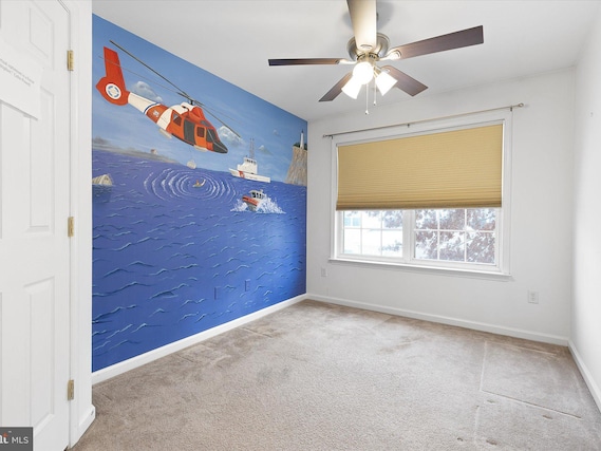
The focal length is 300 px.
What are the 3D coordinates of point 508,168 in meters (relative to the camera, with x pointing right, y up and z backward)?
(2.19, 0.60, -3.23)

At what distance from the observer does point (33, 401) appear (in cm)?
134

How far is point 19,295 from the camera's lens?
49.7 inches

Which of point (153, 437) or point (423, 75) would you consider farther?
point (423, 75)

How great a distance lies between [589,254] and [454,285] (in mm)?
1349

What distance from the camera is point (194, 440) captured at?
166 centimetres

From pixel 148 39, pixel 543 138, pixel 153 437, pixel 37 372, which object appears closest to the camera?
pixel 37 372

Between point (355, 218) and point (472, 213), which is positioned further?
point (355, 218)

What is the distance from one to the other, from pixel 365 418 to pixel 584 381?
5.86 feet

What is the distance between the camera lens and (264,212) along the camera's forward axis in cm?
379

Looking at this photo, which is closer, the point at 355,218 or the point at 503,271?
the point at 503,271

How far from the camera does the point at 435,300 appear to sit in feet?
11.9

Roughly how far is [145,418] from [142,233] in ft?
4.41

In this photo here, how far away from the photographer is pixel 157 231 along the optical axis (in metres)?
2.63

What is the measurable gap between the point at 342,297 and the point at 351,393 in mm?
2195

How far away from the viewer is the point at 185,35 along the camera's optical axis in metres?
2.46

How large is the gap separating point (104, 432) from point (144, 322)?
3.04 feet

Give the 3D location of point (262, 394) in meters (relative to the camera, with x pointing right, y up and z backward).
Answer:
(-0.26, -1.16, -2.10)

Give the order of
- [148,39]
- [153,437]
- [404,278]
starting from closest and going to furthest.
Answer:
1. [153,437]
2. [148,39]
3. [404,278]

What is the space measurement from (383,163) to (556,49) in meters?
1.88

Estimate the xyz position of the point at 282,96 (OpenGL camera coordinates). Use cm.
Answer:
(-21, 154, -363)

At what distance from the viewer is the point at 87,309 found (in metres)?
1.72

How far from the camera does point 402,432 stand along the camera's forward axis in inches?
68.9
